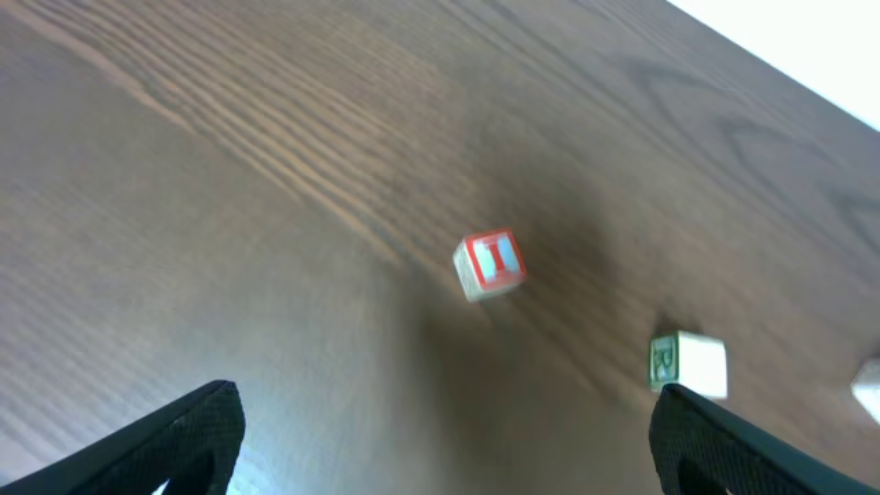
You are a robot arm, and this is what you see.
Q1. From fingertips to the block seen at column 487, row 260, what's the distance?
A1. 159 mm

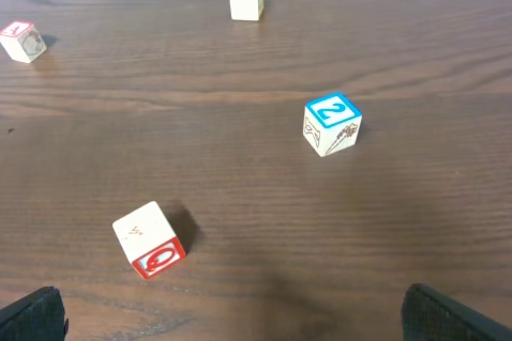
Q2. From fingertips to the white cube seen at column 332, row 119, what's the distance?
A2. 179 mm

